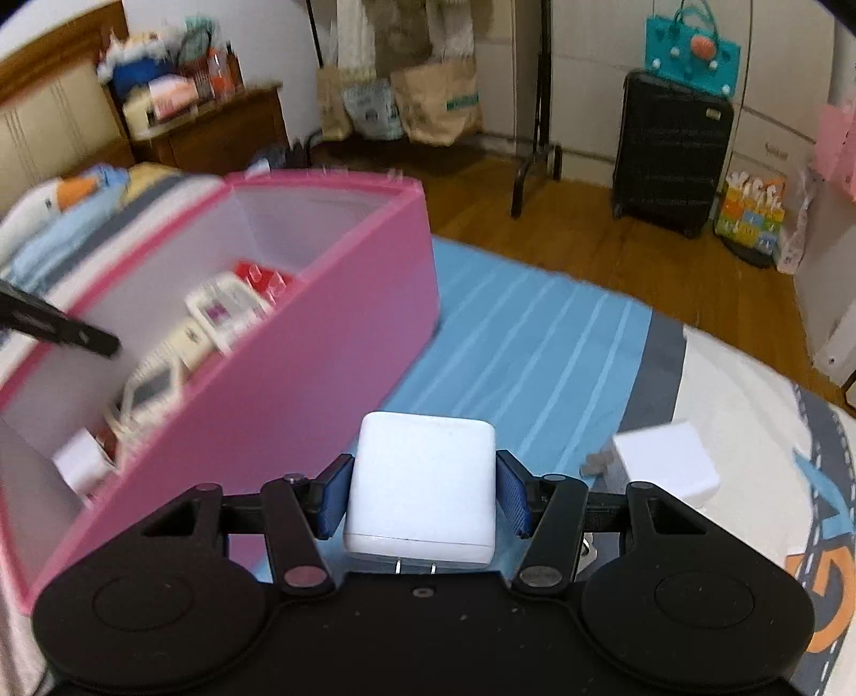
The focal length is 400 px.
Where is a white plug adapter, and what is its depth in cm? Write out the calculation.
Location: (423, 482)
Edge pixels: (350, 481), (495, 494)
Apparent span = √((495 − 350)² + (494 − 481)²) = 146 px
Actual span ≈ 4.5 cm
Distance from the camera = focal length × actual span ÷ apparent span = 400 × 4.5 ÷ 146 = 12.3 cm
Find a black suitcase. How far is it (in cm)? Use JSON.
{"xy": [671, 155], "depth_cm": 93.6}
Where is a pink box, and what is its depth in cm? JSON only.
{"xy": [299, 363], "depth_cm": 16.1}
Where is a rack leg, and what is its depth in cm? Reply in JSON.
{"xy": [517, 192], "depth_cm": 112.9}
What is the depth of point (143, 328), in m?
0.258
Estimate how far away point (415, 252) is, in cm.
21.4
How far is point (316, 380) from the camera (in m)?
0.174
